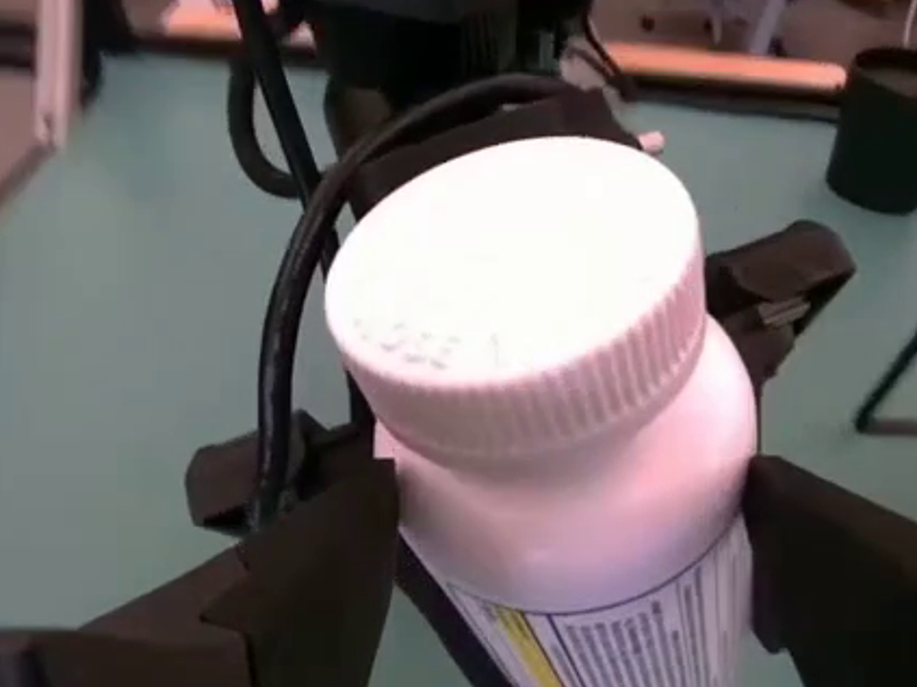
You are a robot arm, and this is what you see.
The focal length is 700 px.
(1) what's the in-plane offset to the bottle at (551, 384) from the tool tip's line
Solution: 0.5 cm left / 2.8 cm up
